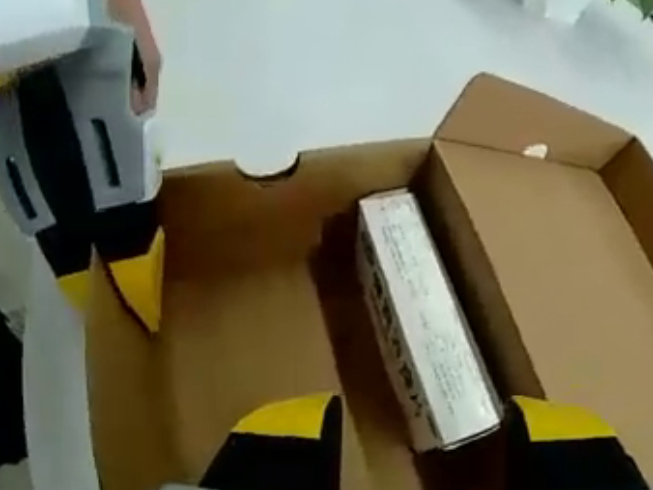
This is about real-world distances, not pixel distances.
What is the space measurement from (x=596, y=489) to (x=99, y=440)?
141 millimetres

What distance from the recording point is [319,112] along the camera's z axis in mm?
327

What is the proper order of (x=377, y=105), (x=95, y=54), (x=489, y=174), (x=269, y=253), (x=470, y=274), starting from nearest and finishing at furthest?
(x=95, y=54), (x=470, y=274), (x=489, y=174), (x=269, y=253), (x=377, y=105)

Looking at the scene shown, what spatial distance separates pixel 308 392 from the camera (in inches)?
8.11

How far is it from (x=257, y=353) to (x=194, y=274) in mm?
59

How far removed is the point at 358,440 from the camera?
194 millimetres

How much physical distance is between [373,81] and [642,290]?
289mm

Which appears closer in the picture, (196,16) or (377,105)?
(377,105)

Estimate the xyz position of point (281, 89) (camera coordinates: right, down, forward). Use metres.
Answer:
(-0.044, -0.135, 0.339)

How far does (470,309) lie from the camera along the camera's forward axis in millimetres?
165

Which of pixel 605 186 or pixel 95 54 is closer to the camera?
pixel 95 54

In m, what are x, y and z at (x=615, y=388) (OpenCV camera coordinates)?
(0.119, 0.065, 0.134)

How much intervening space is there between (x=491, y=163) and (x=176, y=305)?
0.627ft

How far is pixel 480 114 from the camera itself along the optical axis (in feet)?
0.58

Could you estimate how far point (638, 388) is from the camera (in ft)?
0.45

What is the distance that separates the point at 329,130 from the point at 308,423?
0.26 meters

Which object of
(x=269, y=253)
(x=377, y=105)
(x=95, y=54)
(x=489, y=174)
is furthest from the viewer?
(x=377, y=105)

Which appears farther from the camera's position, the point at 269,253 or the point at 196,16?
the point at 196,16

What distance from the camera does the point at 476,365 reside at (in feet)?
0.50

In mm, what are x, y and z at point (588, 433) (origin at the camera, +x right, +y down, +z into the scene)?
(63, 50, 79)

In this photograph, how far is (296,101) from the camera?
33.2 centimetres

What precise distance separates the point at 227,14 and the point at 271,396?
0.41 meters

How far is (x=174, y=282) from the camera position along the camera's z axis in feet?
0.76
